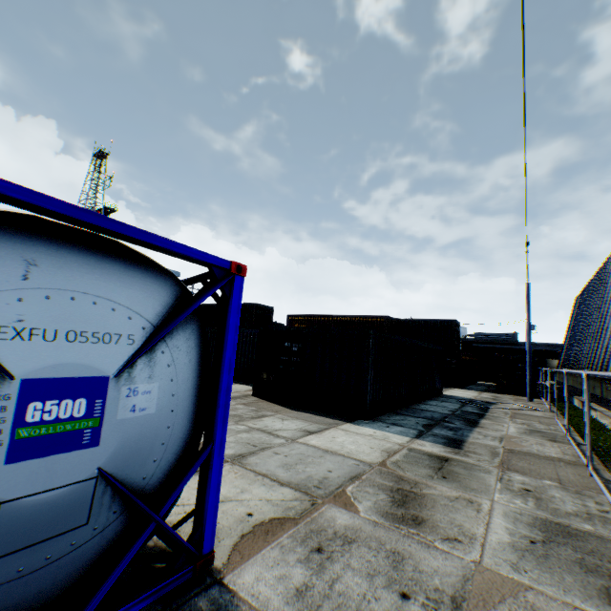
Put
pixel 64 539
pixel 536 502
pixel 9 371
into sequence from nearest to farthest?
pixel 9 371
pixel 64 539
pixel 536 502

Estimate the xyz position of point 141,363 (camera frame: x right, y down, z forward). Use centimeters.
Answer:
(-134, 47, 250)

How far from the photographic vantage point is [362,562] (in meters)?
3.20

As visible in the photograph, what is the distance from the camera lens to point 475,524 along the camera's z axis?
13.6ft

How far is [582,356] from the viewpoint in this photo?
2327 cm

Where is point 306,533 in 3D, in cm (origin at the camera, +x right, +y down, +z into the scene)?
(2, 270, 363)

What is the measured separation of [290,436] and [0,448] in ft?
20.8

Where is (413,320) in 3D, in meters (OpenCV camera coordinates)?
(10.79, 1.47, 30.42)

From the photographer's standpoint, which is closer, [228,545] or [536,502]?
[228,545]

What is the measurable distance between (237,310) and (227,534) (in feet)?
8.40

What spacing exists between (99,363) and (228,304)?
133cm

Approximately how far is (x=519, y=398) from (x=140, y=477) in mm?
25005

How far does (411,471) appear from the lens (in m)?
5.89

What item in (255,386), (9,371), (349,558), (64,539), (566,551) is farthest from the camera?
(255,386)

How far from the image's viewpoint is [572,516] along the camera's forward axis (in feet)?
15.1

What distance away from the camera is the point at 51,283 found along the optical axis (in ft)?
6.82

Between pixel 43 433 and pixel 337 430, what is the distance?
7514mm

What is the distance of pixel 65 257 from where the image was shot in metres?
2.19

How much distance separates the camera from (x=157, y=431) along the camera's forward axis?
261 centimetres

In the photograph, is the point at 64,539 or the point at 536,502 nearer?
the point at 64,539

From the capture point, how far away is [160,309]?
2.74 metres

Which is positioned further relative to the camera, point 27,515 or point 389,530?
point 389,530

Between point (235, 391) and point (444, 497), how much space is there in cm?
1030
